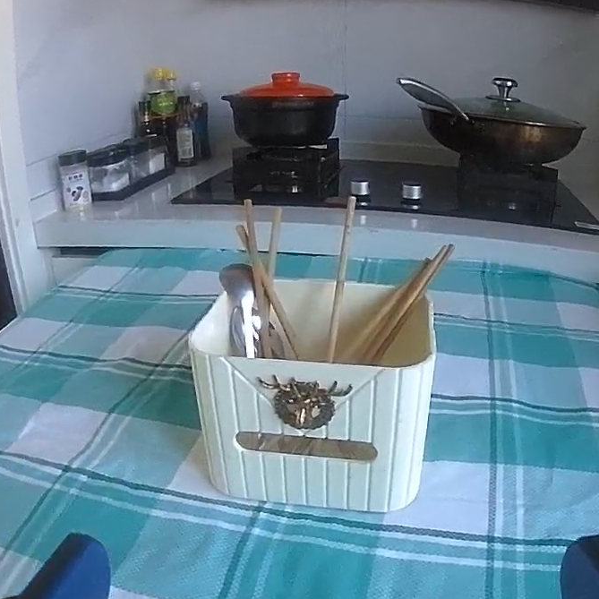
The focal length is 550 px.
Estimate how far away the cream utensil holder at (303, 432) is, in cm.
36.0
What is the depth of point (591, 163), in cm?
116.1
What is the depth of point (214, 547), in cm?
36.3
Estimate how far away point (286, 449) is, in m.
0.374
